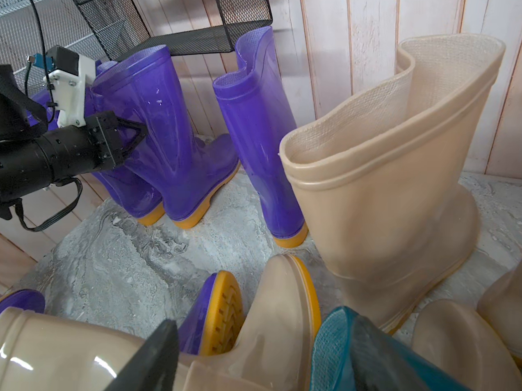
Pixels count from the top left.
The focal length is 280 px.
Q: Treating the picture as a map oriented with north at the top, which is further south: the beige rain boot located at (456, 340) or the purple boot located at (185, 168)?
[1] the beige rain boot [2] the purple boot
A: 1
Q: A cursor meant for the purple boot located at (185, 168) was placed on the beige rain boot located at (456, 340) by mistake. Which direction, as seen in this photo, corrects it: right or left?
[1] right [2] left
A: 2
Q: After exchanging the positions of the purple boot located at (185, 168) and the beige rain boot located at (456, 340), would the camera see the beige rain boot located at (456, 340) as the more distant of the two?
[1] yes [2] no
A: 1
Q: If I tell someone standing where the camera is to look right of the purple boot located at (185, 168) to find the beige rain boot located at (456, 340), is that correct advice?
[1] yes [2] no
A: 1
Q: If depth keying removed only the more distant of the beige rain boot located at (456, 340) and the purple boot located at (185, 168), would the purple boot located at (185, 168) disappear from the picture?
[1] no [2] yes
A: 2
